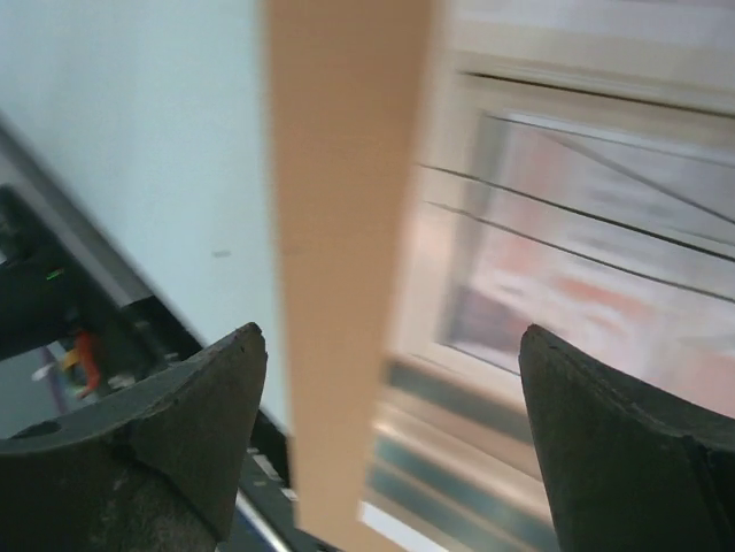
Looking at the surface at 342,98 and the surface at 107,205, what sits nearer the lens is the surface at 342,98.
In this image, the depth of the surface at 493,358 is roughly 21.2 centimeters.
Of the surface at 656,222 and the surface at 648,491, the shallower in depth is the surface at 648,491.
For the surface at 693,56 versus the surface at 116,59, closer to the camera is the surface at 693,56.
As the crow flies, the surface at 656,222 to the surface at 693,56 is 5.2 centimeters.
